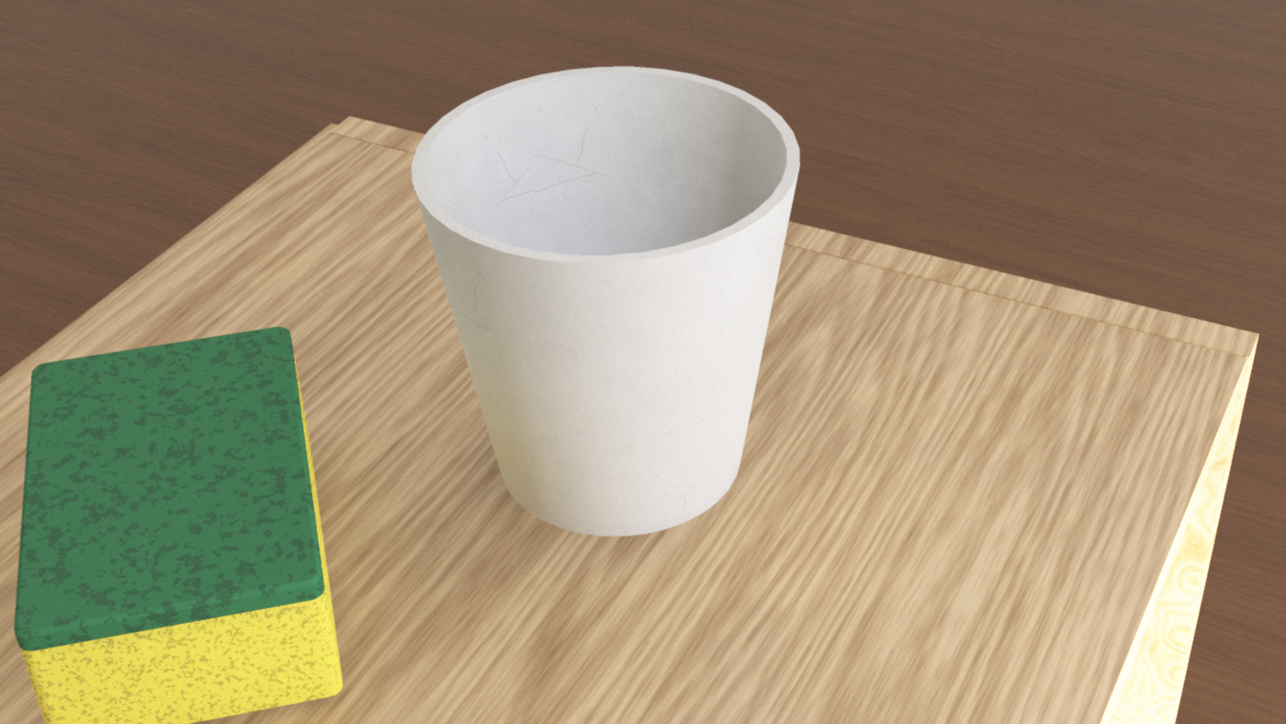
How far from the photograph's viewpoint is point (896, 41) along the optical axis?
206.7cm

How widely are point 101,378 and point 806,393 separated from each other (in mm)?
185

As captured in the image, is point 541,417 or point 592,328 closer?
point 592,328

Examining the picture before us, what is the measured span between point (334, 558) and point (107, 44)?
182.5 centimetres

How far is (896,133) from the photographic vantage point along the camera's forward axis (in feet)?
6.214

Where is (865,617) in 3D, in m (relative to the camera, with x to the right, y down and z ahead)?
(0.052, 0.060, 0.418)

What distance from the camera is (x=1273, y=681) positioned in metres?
1.254

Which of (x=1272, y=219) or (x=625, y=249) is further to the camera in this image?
(x=1272, y=219)

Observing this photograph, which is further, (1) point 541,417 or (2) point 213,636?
(1) point 541,417

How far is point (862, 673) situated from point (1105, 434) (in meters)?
0.110

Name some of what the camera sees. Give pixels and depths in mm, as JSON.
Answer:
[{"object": "sponge", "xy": [173, 536], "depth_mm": 393}]

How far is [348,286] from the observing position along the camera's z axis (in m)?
0.537

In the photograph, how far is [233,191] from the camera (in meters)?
1.839

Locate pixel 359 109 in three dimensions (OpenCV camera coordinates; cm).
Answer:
(-31.4, -27.9, 197.3)

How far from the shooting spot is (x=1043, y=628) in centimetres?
41.3

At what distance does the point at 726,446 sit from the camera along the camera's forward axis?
0.439 m

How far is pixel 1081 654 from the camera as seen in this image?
1.333 ft

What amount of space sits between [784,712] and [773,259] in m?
0.103
